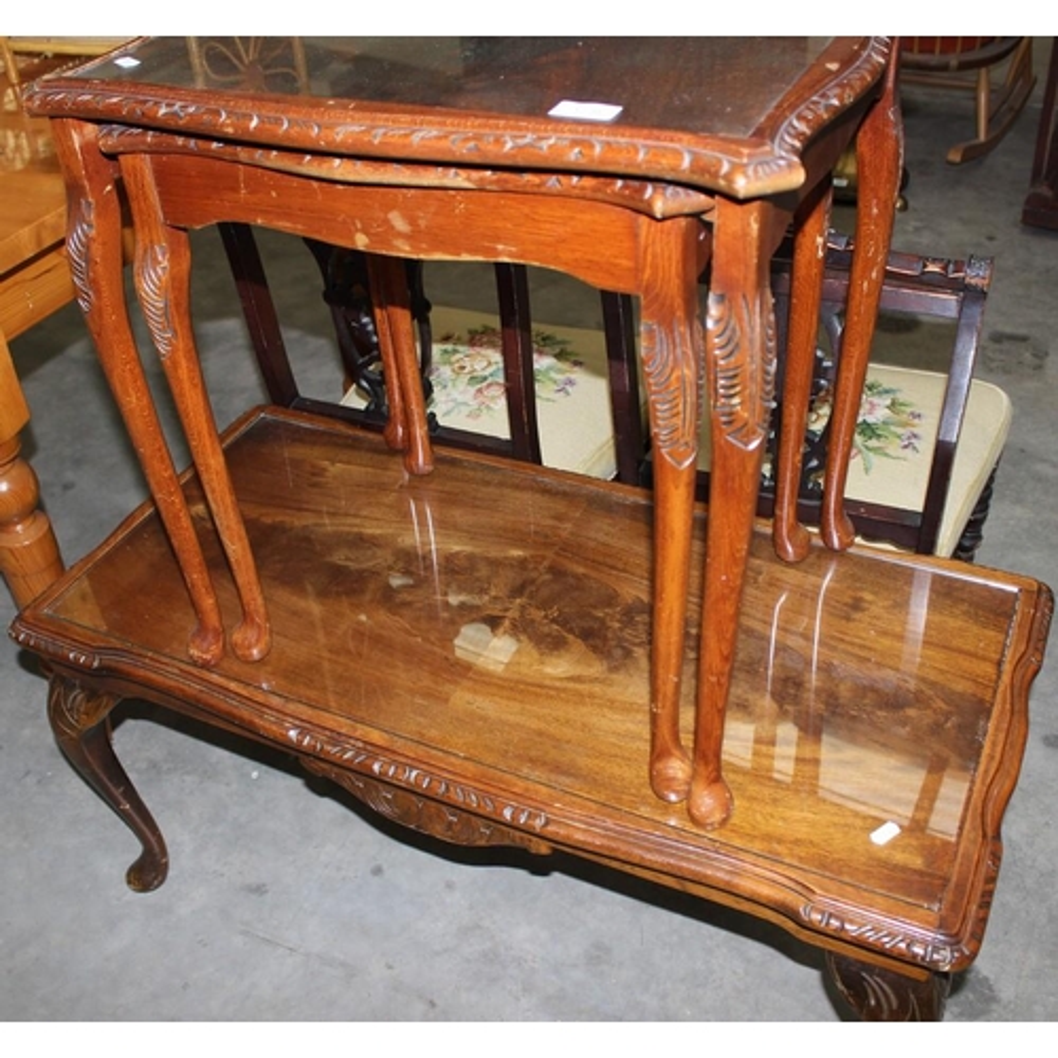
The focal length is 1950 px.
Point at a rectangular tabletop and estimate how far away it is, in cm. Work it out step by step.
Pixel: (557, 673)
Edges: (92, 555), (1006, 783)
Size in the image = √((1006 − 92)² + (783 − 555)²) = 942 px
Actual size ≈ 92.0 cm
Distance from the camera = focal length × actual size ÷ size in the image = 1950 × 92.0 ÷ 942 = 190.4 cm
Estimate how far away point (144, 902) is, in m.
2.226
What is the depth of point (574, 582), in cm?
201.5
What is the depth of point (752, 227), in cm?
147.5
